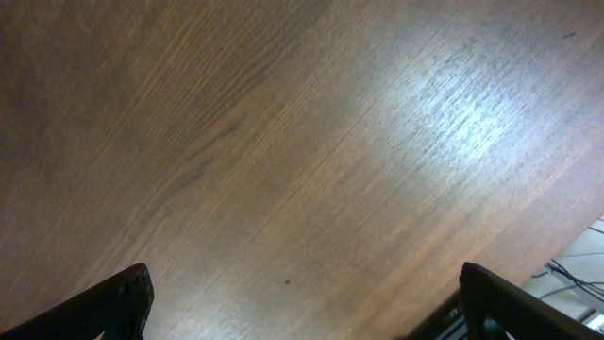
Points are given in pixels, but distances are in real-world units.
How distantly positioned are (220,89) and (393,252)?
226 millimetres

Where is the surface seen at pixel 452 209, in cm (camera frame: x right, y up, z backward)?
(15.1, -4.0, -30.1)

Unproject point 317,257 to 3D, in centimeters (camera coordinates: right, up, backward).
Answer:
(1.8, -8.6, -29.8)

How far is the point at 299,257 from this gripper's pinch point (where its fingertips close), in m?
0.206

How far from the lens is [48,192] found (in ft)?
0.777

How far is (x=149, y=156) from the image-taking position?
238 millimetres

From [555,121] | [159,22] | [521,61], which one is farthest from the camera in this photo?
[555,121]

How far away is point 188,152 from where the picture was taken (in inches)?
9.50

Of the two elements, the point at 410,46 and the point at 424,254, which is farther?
the point at 424,254

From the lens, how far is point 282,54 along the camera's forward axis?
224 millimetres

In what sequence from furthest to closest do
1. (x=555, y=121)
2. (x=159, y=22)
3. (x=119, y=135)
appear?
(x=555, y=121) → (x=119, y=135) → (x=159, y=22)

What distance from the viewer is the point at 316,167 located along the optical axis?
0.262 metres

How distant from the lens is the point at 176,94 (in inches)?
8.81

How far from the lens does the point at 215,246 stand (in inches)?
10.91

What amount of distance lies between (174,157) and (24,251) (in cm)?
15.2

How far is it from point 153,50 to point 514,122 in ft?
1.001

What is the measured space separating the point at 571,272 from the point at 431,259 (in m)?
0.198

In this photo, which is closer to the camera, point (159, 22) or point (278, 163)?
point (159, 22)

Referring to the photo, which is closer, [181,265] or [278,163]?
[278,163]

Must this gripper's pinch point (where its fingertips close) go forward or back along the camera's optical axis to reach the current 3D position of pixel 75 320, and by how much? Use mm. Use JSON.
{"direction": "back", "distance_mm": 29}

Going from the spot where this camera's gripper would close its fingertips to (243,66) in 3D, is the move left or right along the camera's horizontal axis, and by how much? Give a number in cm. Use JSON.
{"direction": "left", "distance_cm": 4.0}

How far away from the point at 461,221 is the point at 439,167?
71mm

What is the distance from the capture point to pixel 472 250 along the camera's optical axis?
326 mm

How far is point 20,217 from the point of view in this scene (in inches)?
9.50

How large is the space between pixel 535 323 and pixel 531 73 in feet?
0.888

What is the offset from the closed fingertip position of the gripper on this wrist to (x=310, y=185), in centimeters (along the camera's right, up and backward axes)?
(1.0, 2.0, -17.3)

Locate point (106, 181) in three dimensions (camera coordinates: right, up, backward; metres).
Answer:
(-0.153, -0.010, -0.240)
